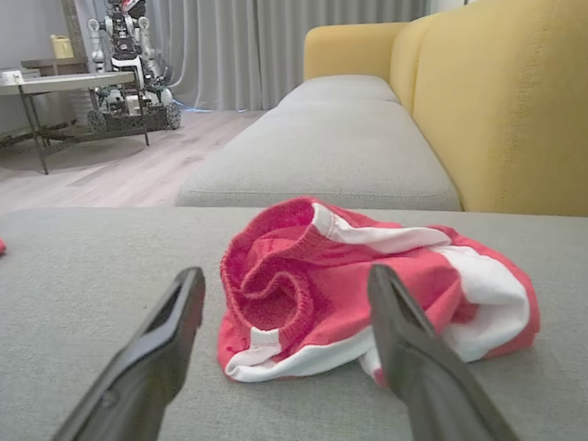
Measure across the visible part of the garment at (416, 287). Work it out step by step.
Physical span ≈ 21.2 cm
Edge pixels: (225, 290), (531, 286)
Apparent span = √((531 - 225)² + (290 - 286)²) = 306 px
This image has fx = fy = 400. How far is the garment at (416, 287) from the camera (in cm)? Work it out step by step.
Depth = focal length × physical span / apparent span = 400 × 21.2 / 306 = 27.7 cm
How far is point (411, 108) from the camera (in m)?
1.671
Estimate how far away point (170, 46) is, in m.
3.933
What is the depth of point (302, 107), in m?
1.438
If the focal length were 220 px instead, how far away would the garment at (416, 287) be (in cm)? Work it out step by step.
Depth = focal length × physical span / apparent span = 220 × 21.2 / 306 = 15.2 cm
